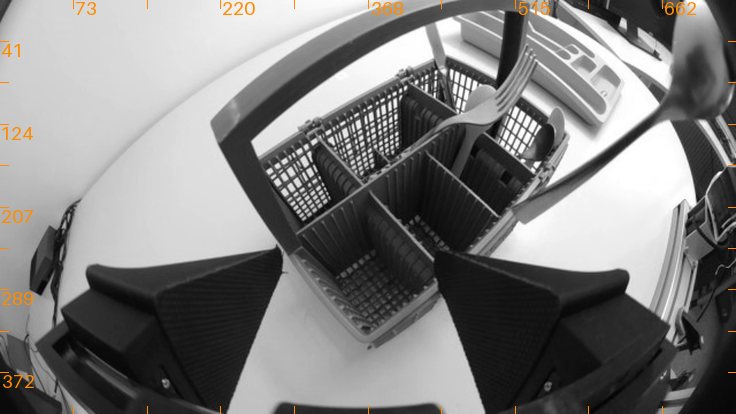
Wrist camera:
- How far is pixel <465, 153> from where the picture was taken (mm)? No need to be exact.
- Approximately 202 mm
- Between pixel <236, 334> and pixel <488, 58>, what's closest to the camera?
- Pixel <236, 334>
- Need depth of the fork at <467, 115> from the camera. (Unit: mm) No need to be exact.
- Approximately 159 mm
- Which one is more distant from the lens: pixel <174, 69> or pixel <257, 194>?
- Pixel <174, 69>
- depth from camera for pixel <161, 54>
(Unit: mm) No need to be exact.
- Approximately 401 mm
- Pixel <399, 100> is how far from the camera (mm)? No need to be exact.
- Approximately 238 mm
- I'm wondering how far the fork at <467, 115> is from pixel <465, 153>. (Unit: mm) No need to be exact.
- Approximately 50 mm
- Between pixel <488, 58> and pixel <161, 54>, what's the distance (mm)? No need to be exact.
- Approximately 694 mm
